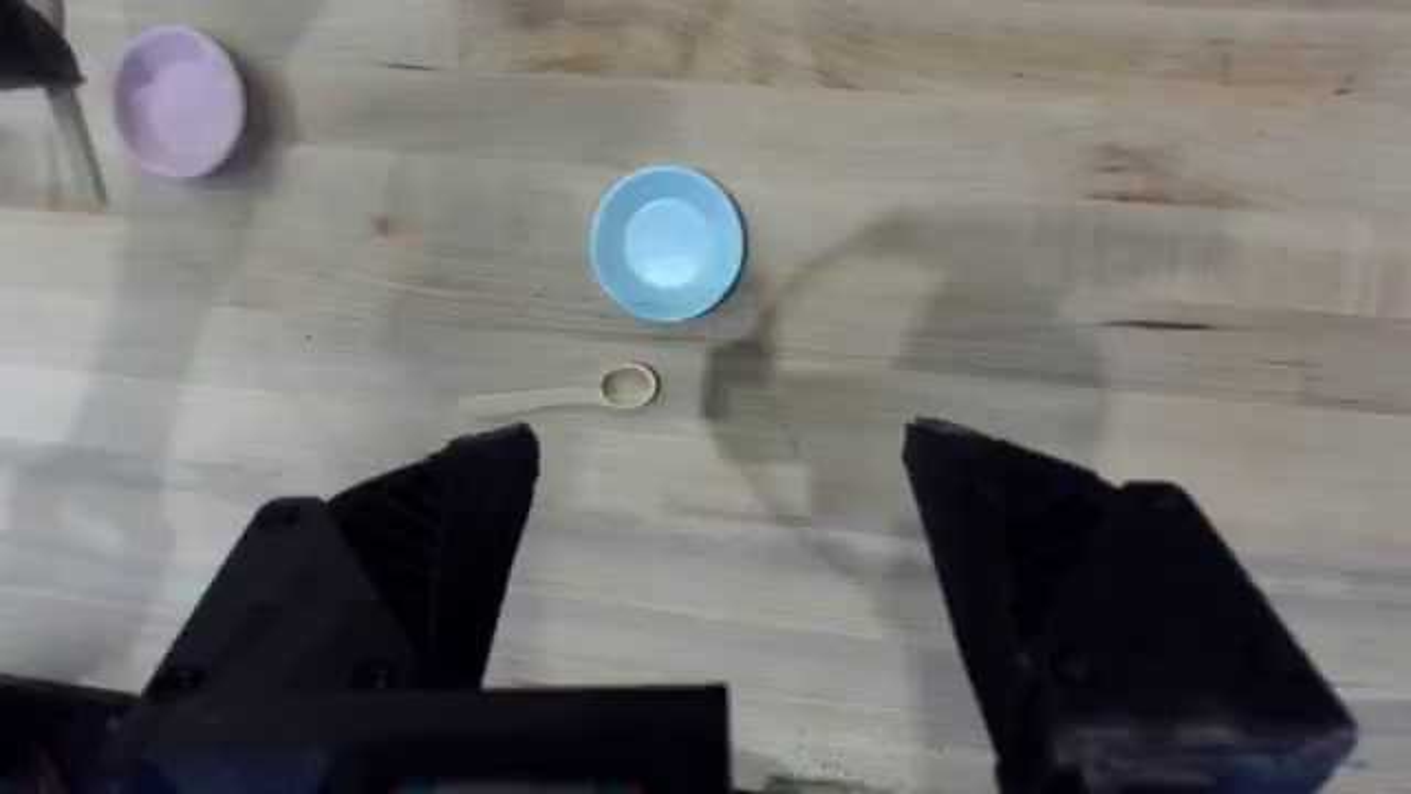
At what distance from the camera does the light blue plate at pixel (664, 241) appear?
[A] 168.5 centimetres [B] 41.6 centimetres [C] 83.8 centimetres [D] 339.0 centimetres
B
At what distance from the camera does the spoon at pixel (554, 395) appear?
[A] 21.7 centimetres [B] 43.7 centimetres
B
How wide does the light blue plate at pixel (664, 241) measure?
[A] 8.1 centimetres [B] 0.8 centimetres [C] 3.8 centimetres [D] 1.8 centimetres
A
